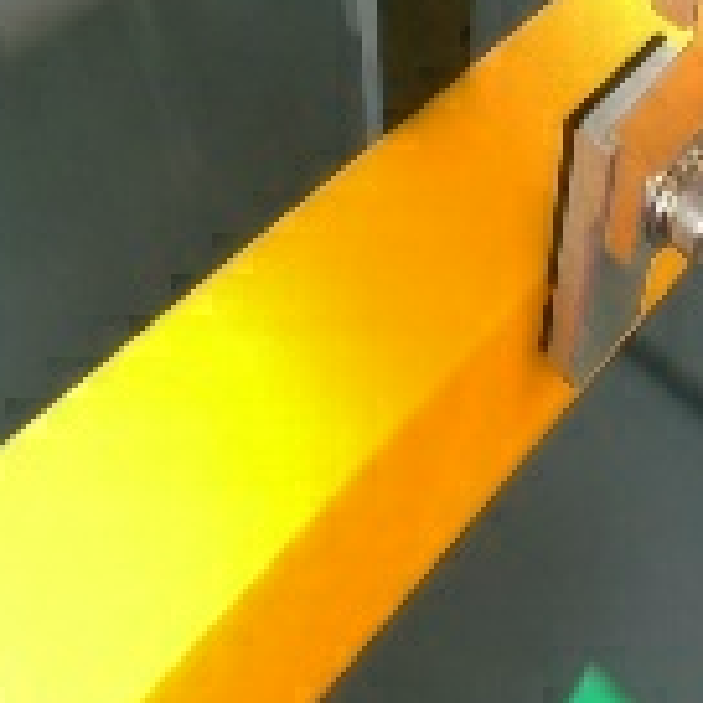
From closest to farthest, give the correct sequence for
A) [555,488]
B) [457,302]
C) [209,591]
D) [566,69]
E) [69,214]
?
[209,591], [457,302], [566,69], [555,488], [69,214]

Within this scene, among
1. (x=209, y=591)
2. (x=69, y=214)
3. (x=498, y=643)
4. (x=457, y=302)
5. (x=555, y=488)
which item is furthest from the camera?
(x=69, y=214)

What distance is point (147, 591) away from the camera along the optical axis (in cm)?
11.4

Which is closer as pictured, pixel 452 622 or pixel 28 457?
pixel 28 457

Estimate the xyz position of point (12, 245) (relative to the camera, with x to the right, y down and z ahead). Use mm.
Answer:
(-194, -45, 495)

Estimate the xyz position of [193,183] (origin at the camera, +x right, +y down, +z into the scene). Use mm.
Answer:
(-95, -77, 514)

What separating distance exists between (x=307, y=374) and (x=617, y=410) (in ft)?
1.010

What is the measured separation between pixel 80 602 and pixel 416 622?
256 mm

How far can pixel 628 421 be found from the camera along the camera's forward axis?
399mm

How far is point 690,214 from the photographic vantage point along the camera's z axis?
11.3cm

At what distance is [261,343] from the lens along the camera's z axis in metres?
0.134

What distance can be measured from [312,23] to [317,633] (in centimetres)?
50.8

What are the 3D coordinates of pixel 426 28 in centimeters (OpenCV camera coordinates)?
(1.4, -4.5, 15.3)

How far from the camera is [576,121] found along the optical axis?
0.119 m

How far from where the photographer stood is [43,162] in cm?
53.1

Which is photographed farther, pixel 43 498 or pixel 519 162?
pixel 519 162

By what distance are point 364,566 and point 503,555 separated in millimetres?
245

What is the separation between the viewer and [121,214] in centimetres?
50.3

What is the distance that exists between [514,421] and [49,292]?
37.7 centimetres

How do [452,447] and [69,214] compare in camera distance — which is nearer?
[452,447]

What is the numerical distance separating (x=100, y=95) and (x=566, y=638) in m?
0.406

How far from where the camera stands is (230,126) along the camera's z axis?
0.539 metres

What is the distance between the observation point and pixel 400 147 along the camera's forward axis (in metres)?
0.158
